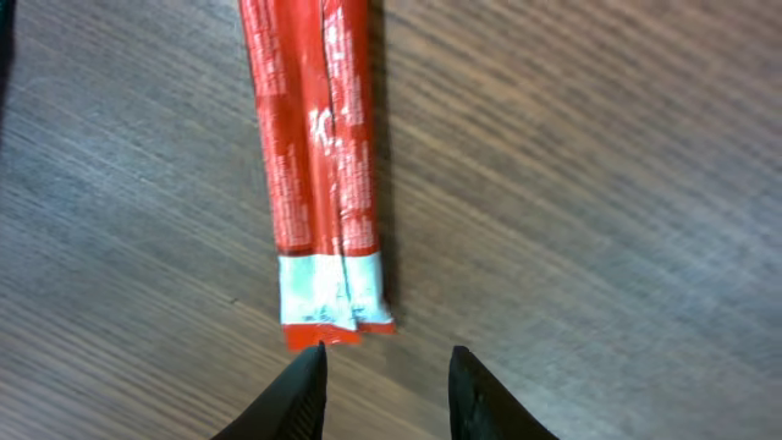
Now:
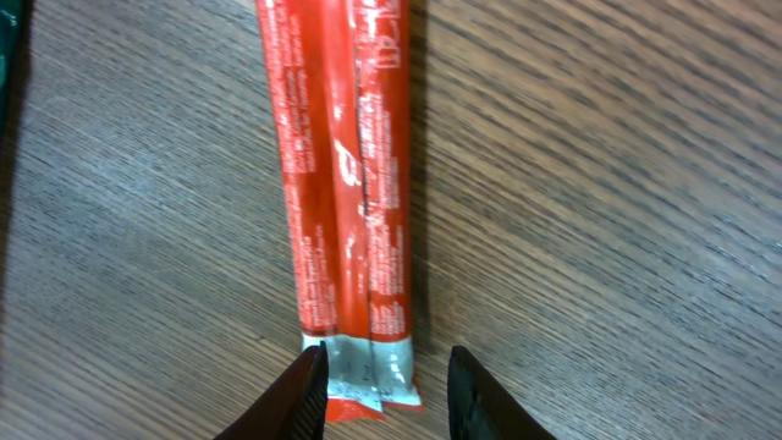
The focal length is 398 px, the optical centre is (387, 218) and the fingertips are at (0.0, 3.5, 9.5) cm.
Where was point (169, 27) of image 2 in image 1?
[145, 13]
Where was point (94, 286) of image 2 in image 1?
[77, 258]
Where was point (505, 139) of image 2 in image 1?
[459, 122]
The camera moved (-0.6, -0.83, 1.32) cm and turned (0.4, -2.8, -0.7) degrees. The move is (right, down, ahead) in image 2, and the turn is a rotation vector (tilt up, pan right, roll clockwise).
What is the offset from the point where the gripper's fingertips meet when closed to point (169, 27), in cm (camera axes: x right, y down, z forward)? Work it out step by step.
Same point in image 1: (145, 13)
Lens distortion: small
With the camera's turn undone = (145, 13) rotated by (-0.4, 2.8, 0.7) degrees = (174, 19)
Parallax in y = 19 - 27 = -8 px, too small to triangulate
Depth by eye ≈ 8.9 cm
Right of the camera = (x - centre x) * depth / focal length = (169 - 387) * 8.9 / 398 = -4.9 cm
Down from the camera = (y - centre y) * depth / focal length = (27 - 218) * 8.9 / 398 = -4.3 cm
From the fingertips = (right, down, depth) - fingertips = (-4.9, -4.3, 8.9) - (0.0, 3.5, 9.5) = (-4.9, -7.8, -0.6) cm
Would the fingertips close on that exact spot? no
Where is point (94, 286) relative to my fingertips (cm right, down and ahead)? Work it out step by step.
Same point in image 1: (77, 258)
Lens distortion: small
With the camera's turn undone = (77, 258) rotated by (-0.4, 2.8, 0.7) degrees = (106, 256)
Parallax in y = 256 - 286 = -30 px
Pixels from centre = 256 - 218 = 38 px
Depth = (focal length * move down - pixels from centre * move ahead) / parallax = (398 * (-0.83) - 38 * 1.32) / (-30) = (-330.34 - 50.16) / (-30) = -380.5 / (-30) = 12.7 cm
Right of the camera ≈ -9.5 cm
Down from the camera ≈ 2.2 cm
From the fingertips = (right, down, depth) - fingertips = (-9.5, 2.2, 12.7) - (0.0, 3.5, 9.5) = (-9.5, -1.3, 3.2) cm
Would the fingertips close on that exact spot? no
